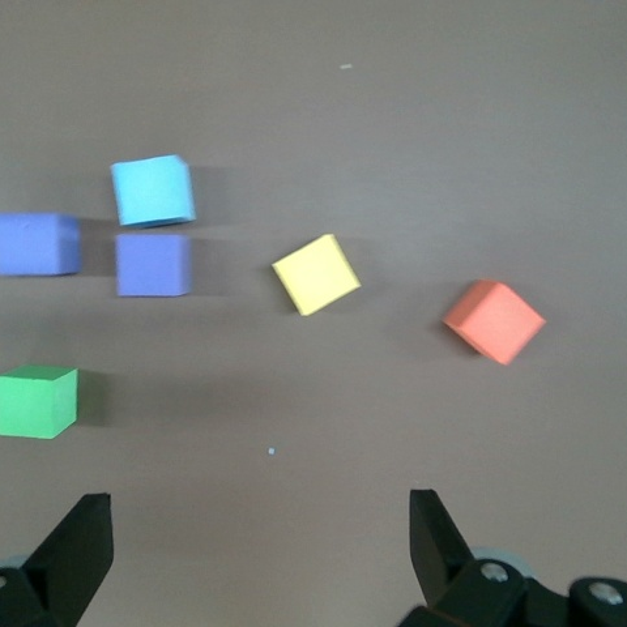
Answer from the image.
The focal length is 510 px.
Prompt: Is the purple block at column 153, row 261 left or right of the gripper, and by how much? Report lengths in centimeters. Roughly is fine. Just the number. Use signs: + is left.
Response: +12

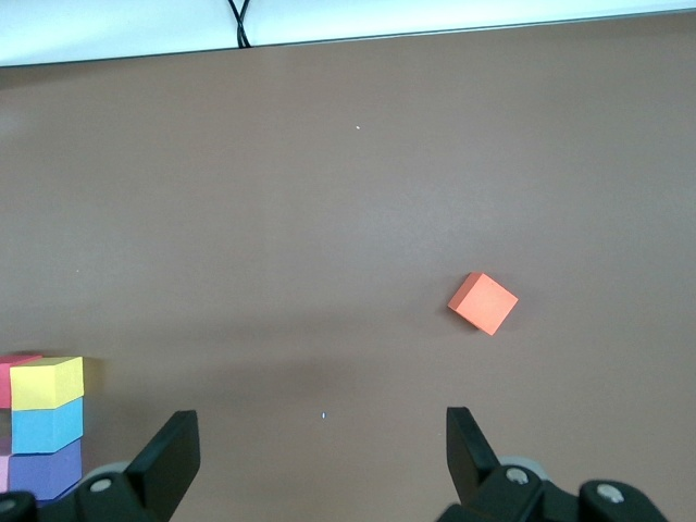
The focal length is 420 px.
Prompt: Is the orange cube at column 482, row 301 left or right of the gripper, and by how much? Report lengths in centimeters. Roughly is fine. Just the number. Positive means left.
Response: -19

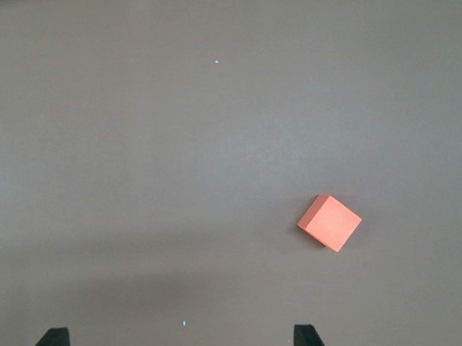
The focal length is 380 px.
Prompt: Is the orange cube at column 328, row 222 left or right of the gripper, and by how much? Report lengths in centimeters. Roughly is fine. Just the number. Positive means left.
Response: -19

